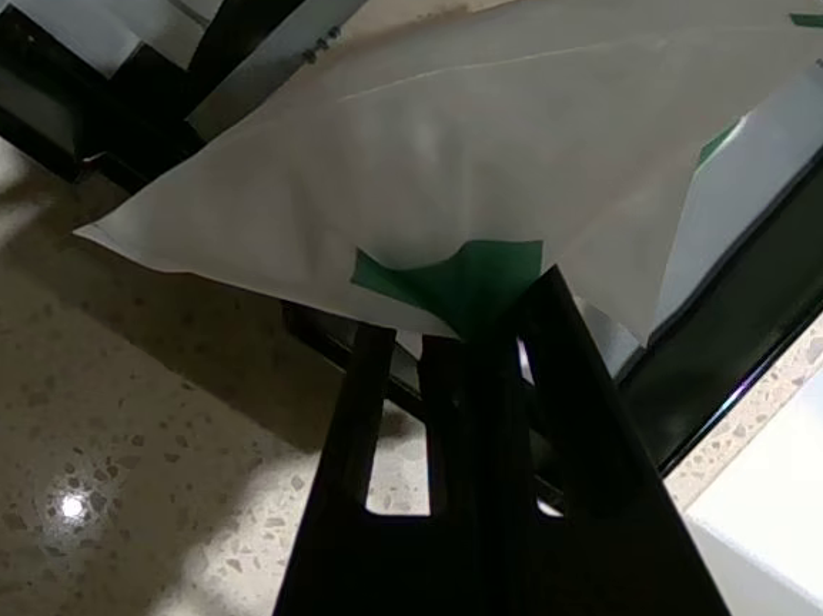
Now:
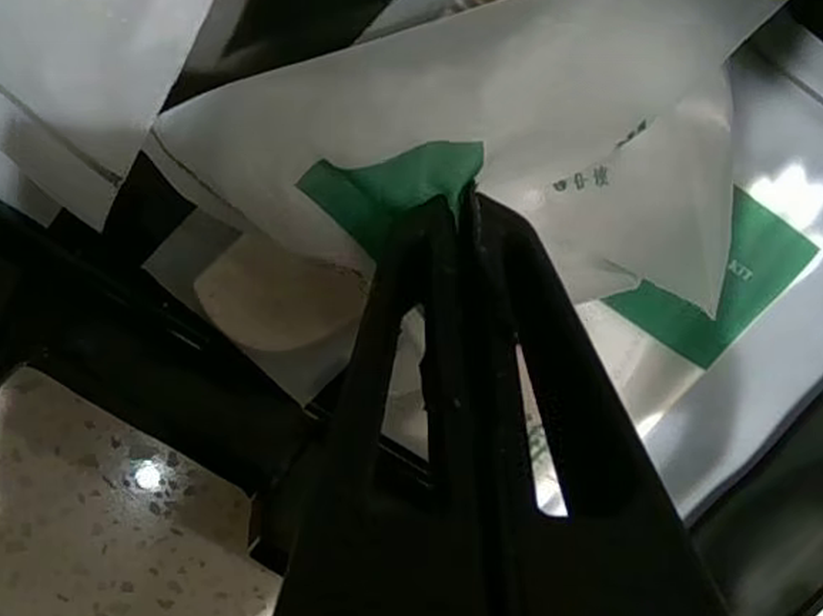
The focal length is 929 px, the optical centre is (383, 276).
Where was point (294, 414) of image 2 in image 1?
hidden
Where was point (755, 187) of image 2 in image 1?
hidden
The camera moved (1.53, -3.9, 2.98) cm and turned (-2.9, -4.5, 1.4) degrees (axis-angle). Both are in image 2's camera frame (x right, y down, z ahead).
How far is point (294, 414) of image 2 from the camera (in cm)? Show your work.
Same point in image 1: hidden, so can't triangulate
Depth ≈ 16.6 cm
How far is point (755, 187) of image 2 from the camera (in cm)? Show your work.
Same point in image 1: hidden, so can't triangulate
Depth ≈ 15.1 cm
